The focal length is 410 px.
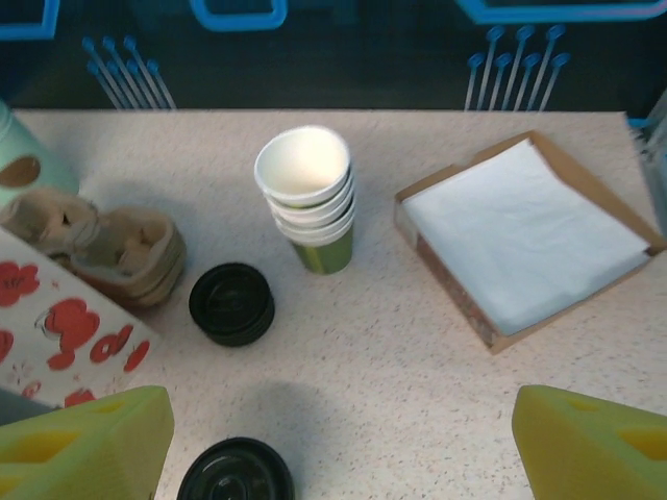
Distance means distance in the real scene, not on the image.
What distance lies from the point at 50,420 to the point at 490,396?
423mm

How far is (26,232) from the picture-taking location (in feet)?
1.631

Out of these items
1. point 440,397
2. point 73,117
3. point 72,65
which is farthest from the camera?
point 73,117

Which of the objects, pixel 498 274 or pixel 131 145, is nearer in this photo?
pixel 498 274

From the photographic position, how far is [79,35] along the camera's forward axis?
0.627 meters

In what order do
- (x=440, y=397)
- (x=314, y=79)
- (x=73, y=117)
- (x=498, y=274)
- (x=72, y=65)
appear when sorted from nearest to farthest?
(x=440, y=397) → (x=498, y=274) → (x=314, y=79) → (x=72, y=65) → (x=73, y=117)

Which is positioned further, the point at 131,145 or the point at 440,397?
the point at 131,145

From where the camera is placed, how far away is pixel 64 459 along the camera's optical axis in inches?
2.39

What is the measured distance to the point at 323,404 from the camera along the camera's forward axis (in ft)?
1.426

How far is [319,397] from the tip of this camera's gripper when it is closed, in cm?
36.7

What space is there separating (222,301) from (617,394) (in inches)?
16.78

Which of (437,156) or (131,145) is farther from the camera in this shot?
(131,145)

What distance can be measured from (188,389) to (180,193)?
0.299 m

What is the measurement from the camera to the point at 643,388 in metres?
0.406

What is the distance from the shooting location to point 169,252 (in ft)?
1.522

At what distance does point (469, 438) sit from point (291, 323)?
8.94 inches

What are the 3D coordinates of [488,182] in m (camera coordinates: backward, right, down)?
(-0.522, 0.197, -0.092)

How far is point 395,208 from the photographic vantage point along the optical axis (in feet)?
1.696

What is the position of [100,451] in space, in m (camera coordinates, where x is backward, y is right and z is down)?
(-0.067, -0.039, 0.033)

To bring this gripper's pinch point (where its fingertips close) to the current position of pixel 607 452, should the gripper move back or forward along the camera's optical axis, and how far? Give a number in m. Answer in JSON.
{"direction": "back", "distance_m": 0.031}

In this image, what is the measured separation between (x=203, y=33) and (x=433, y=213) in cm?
42.5

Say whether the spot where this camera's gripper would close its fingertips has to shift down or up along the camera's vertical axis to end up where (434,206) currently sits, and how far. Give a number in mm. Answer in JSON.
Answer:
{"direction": "up", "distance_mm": 94}

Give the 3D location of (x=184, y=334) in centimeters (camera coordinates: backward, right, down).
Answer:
(-49.6, -18.3, 9.8)

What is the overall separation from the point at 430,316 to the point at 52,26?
2.309ft

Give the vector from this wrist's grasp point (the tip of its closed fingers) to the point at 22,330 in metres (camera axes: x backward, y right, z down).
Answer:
(-0.239, -0.259, 0.028)

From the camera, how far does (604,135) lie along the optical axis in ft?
1.904

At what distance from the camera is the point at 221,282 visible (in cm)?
47.9
